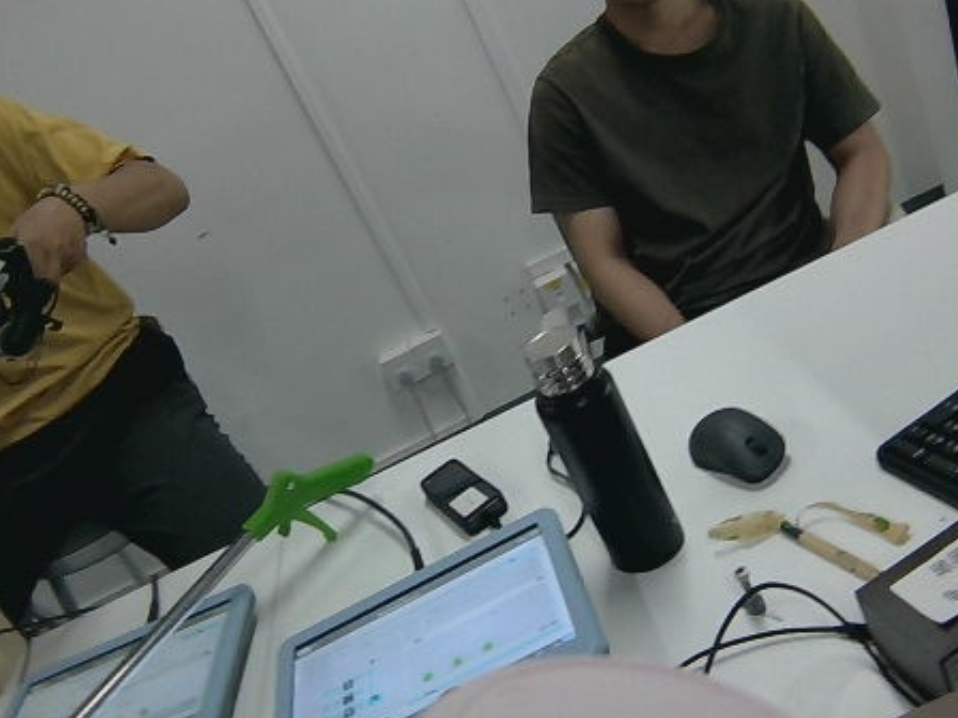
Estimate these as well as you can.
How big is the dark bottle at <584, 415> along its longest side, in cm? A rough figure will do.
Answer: 23cm
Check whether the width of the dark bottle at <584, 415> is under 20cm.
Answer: Yes
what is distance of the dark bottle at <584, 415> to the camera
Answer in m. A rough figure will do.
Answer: 0.80m
